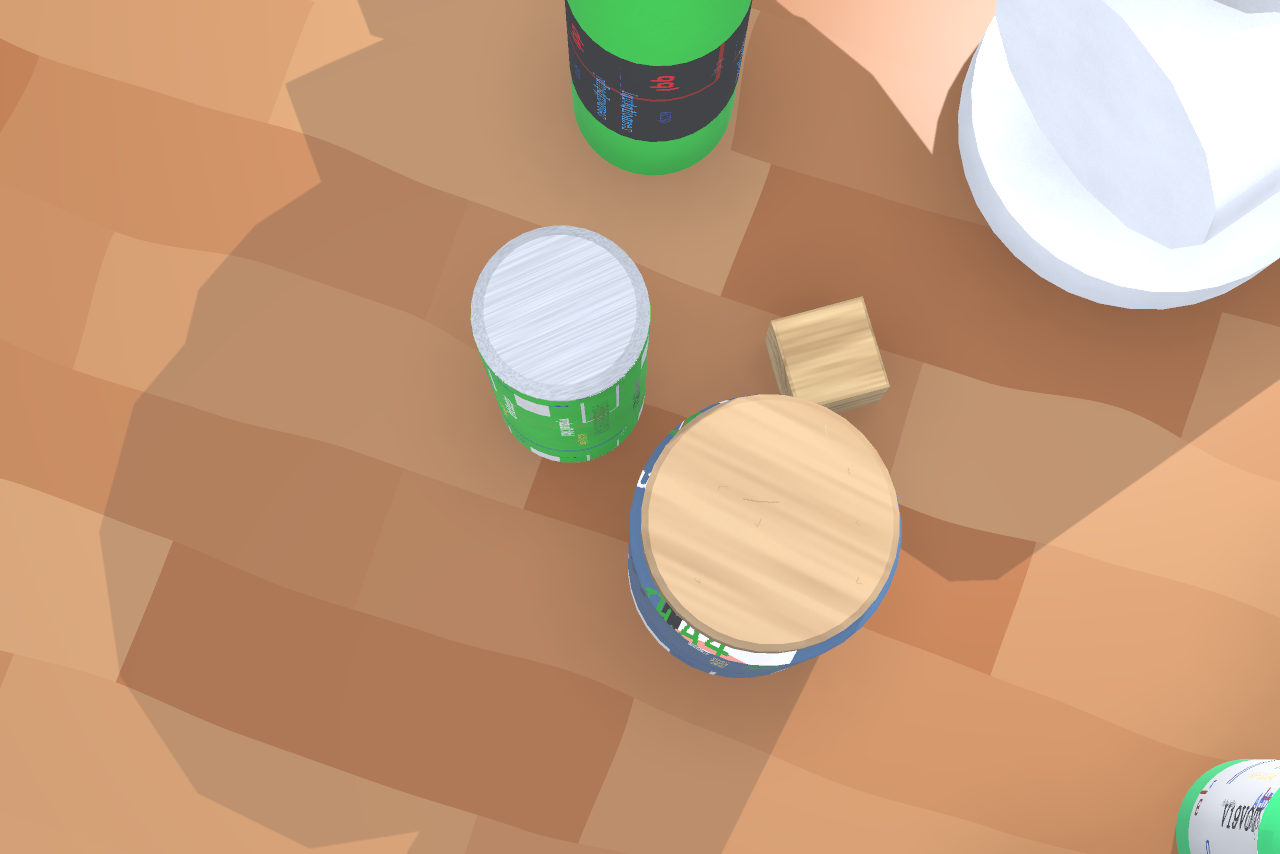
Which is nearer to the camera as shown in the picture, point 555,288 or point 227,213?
point 555,288

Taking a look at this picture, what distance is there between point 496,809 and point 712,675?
3.51 inches

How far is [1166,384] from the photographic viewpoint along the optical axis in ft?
2.242

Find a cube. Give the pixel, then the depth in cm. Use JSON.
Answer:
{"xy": [828, 356], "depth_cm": 65.0}

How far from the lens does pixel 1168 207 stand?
1.879 ft

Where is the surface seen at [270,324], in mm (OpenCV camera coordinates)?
(-135, -37, 684)

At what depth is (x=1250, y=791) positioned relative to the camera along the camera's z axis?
0.598 meters

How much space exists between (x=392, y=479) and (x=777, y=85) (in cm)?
20.5

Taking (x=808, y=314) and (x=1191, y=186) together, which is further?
(x=808, y=314)

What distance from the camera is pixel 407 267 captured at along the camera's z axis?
2.256ft

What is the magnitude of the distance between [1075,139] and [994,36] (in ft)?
0.265

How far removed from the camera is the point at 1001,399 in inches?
26.85

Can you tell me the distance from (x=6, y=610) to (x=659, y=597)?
0.861ft

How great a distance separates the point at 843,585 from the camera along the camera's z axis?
1.723 ft

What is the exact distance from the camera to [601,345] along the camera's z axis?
1.794 ft

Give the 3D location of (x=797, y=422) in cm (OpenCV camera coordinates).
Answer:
(4.5, -0.1, 53.3)

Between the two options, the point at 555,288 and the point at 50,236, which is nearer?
the point at 555,288

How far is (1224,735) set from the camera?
66.3cm
